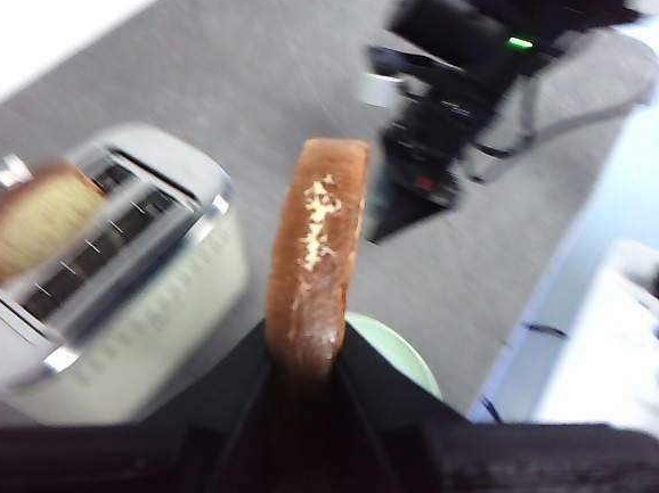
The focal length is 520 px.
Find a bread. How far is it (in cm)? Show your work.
Location: (41, 213)
Edges: (12, 190), (56, 248)
Size in pixels = sqrt((56 - 12)^2 + (248 - 190)^2) = 73 px
Real size ≈ 5.8 cm
Depth = focal length * real size / size in pixels = 520 * 5.8 / 73 = 41.3 cm
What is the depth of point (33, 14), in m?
0.78
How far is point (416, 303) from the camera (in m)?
0.59
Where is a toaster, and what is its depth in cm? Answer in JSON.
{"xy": [80, 339], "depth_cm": 38.1}
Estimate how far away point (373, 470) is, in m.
0.08
